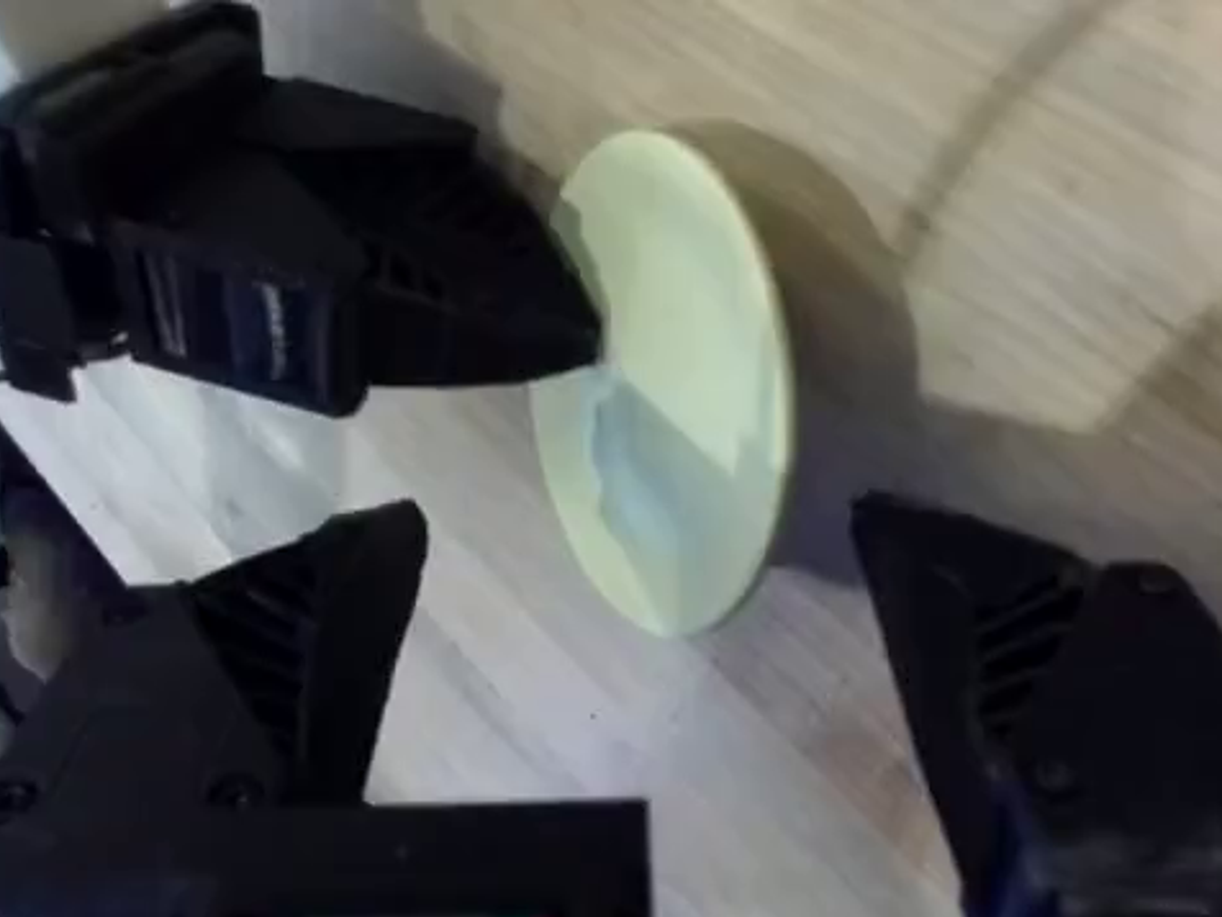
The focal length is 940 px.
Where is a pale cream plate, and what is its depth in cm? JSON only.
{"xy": [663, 425], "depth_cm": 21.8}
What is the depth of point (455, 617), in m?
0.346
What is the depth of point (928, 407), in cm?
20.0
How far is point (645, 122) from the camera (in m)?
0.221
